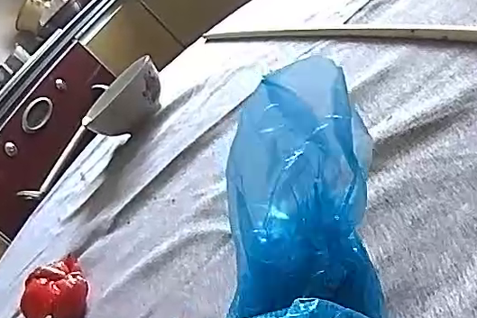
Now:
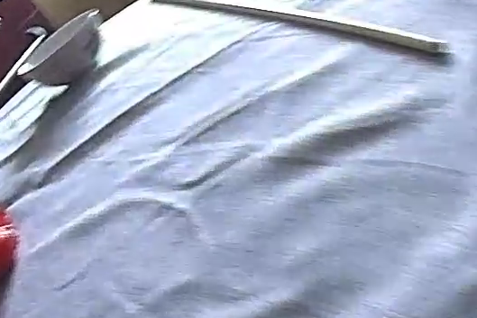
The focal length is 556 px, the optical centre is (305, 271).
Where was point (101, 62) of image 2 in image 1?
[161, 106]
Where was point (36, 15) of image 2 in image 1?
[100, 72]
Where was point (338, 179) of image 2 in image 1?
[398, 183]
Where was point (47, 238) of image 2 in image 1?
[116, 281]
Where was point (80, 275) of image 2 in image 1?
[148, 314]
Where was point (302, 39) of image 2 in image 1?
[352, 52]
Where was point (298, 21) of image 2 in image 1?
[345, 35]
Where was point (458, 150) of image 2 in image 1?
out of view
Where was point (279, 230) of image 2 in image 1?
hidden
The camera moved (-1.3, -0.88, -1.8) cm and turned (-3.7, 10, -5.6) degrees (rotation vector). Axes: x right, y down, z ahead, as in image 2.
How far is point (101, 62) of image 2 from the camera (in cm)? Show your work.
Same point in image 1: (161, 106)
Lens distortion: too large to triangulate
Depth ≈ 59.9 cm
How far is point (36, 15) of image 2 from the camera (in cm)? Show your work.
Same point in image 1: (100, 72)
Lens distortion: too large to triangulate
Depth ≈ 112.1 cm
